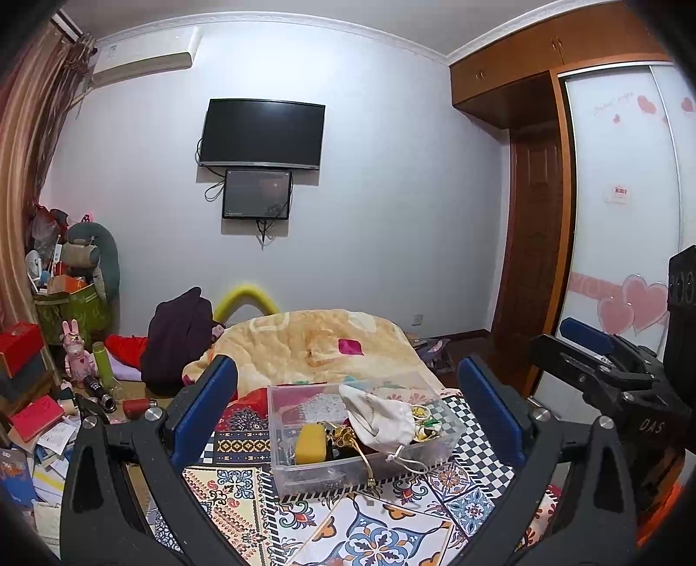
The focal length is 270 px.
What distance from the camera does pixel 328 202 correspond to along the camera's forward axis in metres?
1.643

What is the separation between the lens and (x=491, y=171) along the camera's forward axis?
6.666ft

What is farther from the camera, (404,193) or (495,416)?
(404,193)

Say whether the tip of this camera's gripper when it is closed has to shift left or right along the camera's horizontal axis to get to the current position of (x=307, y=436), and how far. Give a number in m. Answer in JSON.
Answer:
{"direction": "left", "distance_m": 0.051}

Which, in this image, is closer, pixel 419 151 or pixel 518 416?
pixel 518 416

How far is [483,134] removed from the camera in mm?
1922

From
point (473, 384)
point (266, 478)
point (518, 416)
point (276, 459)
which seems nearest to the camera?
point (518, 416)

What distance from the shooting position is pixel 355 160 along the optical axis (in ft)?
5.350

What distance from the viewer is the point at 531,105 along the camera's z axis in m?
1.329

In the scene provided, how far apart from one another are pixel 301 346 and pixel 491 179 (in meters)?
2.185

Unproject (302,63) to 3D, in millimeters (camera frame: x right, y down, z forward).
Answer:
(-306, -1463, 1343)

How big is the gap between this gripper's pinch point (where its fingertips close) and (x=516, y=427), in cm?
8.8

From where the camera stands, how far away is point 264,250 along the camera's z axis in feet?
5.180

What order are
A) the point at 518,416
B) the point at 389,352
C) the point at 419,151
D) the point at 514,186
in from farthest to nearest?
the point at 514,186
the point at 419,151
the point at 389,352
the point at 518,416

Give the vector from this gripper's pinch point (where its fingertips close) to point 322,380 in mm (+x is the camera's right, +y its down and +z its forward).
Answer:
(-70, 232, 550)

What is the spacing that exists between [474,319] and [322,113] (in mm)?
2162

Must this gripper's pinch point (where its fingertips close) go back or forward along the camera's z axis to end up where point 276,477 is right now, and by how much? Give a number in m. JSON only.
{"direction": "forward", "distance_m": 0.102}

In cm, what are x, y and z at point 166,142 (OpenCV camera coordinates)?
(-112.0, -85.3, 120.2)

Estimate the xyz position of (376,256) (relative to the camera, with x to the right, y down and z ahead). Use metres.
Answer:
(0.190, -0.171, 1.834)

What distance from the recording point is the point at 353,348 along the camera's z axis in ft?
2.963

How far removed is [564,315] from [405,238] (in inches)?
47.26

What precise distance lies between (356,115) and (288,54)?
679 millimetres

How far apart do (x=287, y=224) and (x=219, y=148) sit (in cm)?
64.0

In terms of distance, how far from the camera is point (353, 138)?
1589 millimetres

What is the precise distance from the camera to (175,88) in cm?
110.8

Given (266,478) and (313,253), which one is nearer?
(266,478)

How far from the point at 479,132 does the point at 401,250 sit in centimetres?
135.3
